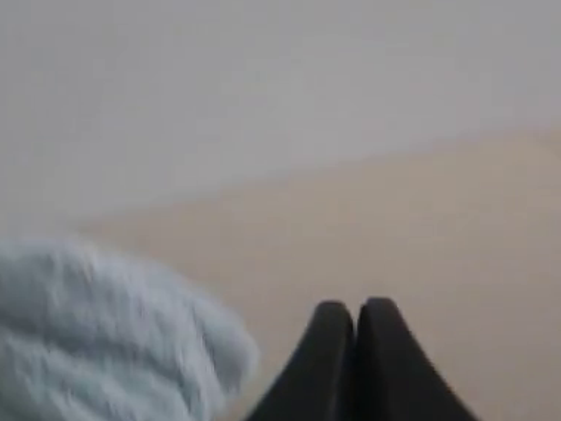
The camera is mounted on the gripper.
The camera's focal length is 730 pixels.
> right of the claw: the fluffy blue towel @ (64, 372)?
nope
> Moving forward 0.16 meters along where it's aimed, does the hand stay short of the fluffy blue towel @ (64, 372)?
nope
